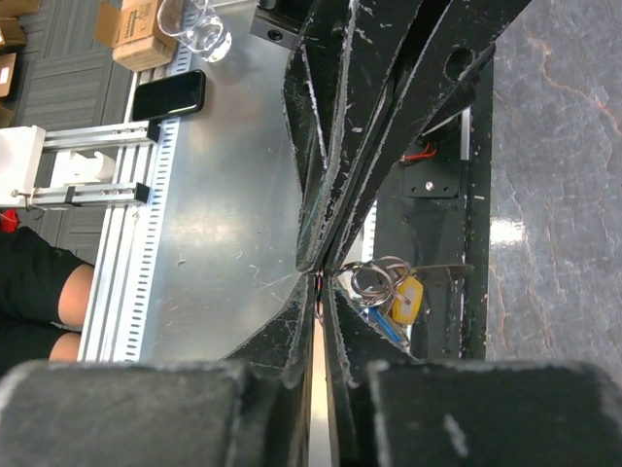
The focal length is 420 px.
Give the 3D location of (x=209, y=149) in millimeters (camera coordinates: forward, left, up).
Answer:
(677, 162, 135)

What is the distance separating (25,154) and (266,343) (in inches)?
34.38

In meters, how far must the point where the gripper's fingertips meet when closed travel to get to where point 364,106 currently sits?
0.06

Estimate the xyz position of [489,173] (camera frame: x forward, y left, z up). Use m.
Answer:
(0.515, -0.223, 0.075)

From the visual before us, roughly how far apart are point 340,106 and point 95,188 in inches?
27.83

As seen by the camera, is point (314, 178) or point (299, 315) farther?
point (314, 178)

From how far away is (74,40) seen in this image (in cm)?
218.0

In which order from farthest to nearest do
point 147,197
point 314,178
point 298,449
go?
point 147,197 → point 314,178 → point 298,449

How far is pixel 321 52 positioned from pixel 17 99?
2684 mm

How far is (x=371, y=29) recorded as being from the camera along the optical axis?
0.361ft

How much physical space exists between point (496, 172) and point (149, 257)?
52.7cm

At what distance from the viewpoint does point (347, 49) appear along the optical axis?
0.372ft

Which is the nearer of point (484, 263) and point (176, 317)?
point (484, 263)

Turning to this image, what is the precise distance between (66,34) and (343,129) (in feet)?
8.71

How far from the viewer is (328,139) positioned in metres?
0.14

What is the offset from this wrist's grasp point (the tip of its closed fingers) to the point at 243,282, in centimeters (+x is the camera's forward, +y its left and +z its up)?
(45.3, 9.9, -5.2)

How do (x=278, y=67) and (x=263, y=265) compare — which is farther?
(x=278, y=67)

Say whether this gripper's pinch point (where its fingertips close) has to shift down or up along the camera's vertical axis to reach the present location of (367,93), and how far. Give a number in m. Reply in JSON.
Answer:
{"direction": "up", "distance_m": 0.058}

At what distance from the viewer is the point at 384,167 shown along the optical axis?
12.9 centimetres

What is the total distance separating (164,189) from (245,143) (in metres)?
0.16

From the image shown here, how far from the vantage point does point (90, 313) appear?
699mm

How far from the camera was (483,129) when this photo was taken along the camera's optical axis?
0.53 metres

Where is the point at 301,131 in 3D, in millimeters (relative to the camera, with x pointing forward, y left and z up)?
(164, 3, 40)

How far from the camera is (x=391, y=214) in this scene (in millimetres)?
542

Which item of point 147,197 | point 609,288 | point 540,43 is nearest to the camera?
point 609,288

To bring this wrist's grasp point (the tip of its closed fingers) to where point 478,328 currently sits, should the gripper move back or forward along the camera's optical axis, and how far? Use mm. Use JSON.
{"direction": "forward", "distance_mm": 334}

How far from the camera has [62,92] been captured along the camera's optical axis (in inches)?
83.47
